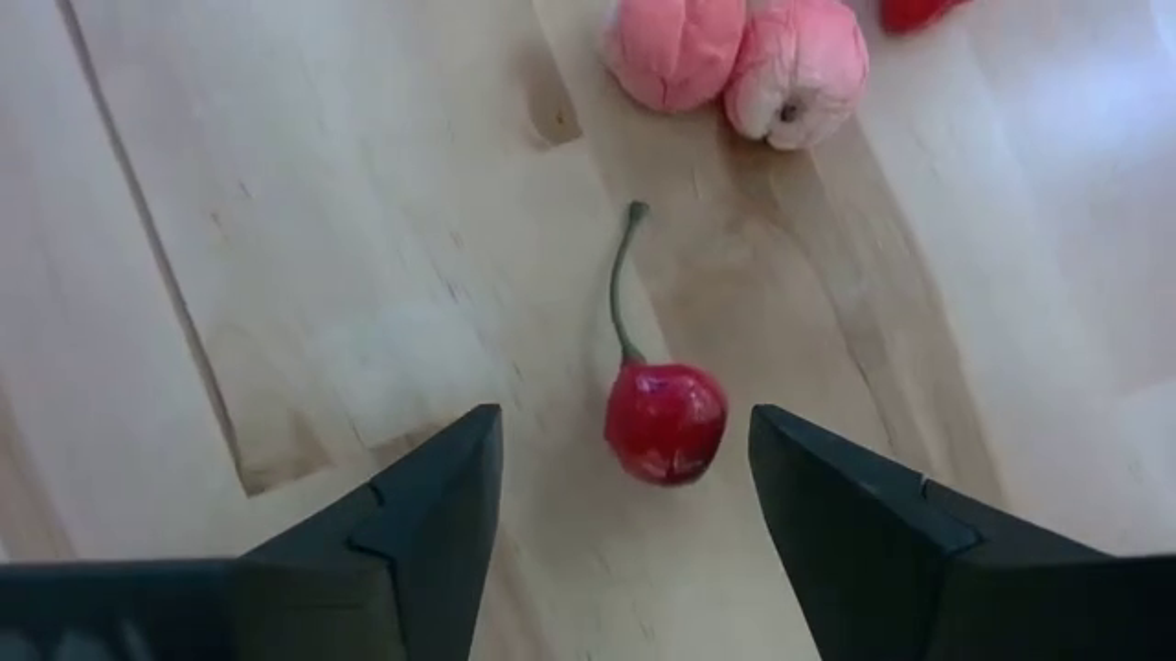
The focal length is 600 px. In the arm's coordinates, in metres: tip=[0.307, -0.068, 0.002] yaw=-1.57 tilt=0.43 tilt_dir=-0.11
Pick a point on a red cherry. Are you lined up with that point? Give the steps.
Red cherry: pixel (666, 423)
Where the gripper would land: (646, 432)
Offset right in the image ~ 0.002 m
Offset up in the image ~ 0.002 m
Image right, in the arm's axes = (cos(yaw), sin(yaw)) = (cos(-1.57), sin(-1.57)) = (0.001, -1.000)
Image up, in the arm's axes = (-sin(yaw), cos(yaw)) = (1.000, 0.001)
Move = offset right * image right + offset up * image up = 0.002 * (0.001, -1.000) + 0.002 * (1.000, 0.001) = (0.002, -0.002) m
Goal = tip + move = (0.307, -0.068) + (0.002, -0.002) = (0.309, -0.070) m
Length of the move = sqrt(0.002**2 + (-0.002)**2) = 0.003 m
Lined up (within 0.02 m)? 0.003 < 0.02, so yes
